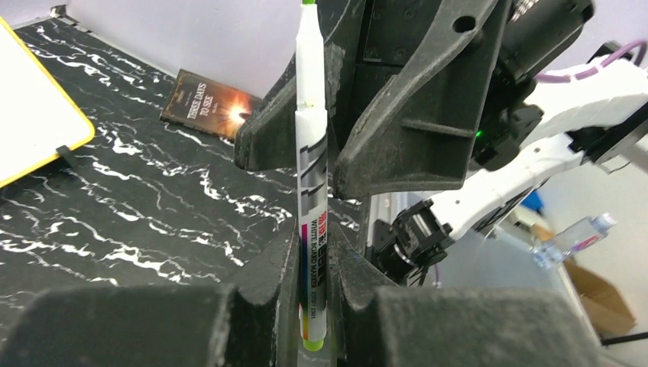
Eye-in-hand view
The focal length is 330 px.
Which way is the small whiteboard @ 46,124 from the fingertips, left or right, and how far?
(A) 0.348 m right (B) 0.348 m left
B
how far do I still have to push forward to be even with the small whiteboard @ 46,124
(A) 0.245 m (B) 0.402 m (C) 0.150 m (D) 0.658 m
A
